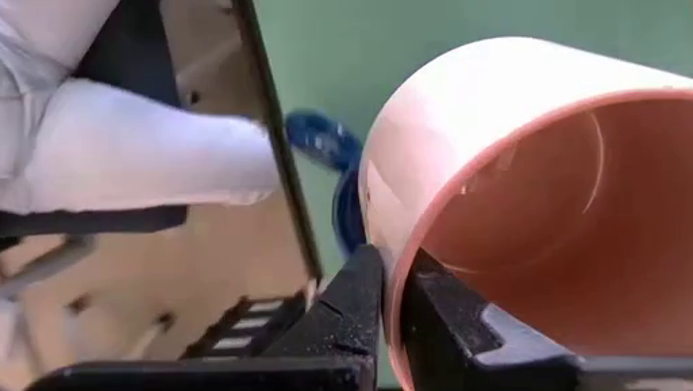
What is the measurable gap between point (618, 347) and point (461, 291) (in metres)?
0.082

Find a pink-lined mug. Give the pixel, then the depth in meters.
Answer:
(562, 191), 0.150 meters

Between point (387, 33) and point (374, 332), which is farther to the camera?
point (387, 33)

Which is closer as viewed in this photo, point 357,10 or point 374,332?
point 374,332

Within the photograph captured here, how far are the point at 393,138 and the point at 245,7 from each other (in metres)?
0.284

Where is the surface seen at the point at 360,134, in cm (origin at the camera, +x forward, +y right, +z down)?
(34.6, 1.1, -4.8)

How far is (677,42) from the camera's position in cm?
27.3

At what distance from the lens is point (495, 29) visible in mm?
301

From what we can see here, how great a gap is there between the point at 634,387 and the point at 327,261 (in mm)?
354

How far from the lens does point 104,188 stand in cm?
70.5

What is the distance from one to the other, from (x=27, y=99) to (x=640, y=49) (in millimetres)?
771

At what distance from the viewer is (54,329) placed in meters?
1.804

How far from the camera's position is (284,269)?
4.664ft

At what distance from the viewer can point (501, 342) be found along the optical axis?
6.2cm

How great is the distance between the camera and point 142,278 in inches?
63.70

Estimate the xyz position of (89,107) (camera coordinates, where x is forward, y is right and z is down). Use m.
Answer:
(0.697, -0.403, -0.138)

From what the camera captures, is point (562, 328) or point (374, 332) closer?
point (374, 332)

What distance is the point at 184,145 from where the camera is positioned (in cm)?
70.0
